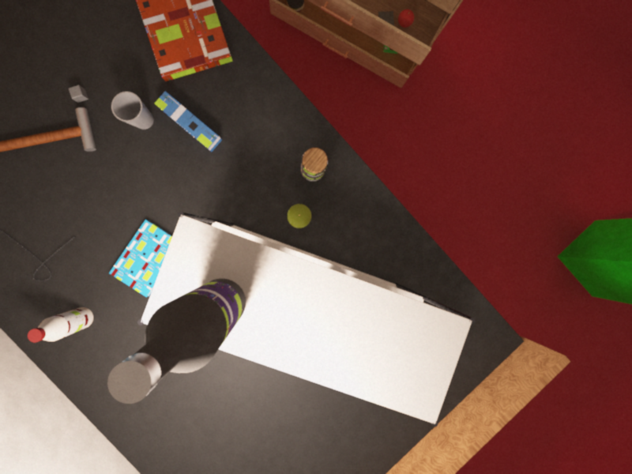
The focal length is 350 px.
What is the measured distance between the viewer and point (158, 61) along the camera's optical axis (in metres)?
0.94

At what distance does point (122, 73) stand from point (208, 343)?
929 millimetres

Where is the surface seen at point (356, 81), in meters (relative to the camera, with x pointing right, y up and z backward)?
(0.205, 0.782, -1.766)

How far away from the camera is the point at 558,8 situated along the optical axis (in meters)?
1.82

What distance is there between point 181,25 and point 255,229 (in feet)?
1.91

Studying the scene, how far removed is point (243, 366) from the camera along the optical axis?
3.210 feet

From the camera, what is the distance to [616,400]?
6.034ft

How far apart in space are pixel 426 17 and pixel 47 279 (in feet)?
5.26

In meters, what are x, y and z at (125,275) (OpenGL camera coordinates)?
(-0.514, -0.103, -0.945)

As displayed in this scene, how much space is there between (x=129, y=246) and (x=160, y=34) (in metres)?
0.57

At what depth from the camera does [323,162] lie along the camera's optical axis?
0.86m

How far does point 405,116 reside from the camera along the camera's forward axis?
178.0cm

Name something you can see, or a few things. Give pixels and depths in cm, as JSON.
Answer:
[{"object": "hammer", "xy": [57, 135], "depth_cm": 92.8}, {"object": "block", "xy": [78, 93], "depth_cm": 92.7}, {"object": "cup", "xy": [130, 109], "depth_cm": 93.1}, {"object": "box", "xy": [188, 121], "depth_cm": 93.2}]

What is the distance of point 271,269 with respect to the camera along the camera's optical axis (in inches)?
21.70

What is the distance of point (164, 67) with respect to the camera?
939mm

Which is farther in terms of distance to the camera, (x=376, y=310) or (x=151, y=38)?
(x=151, y=38)

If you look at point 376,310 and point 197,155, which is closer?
point 376,310
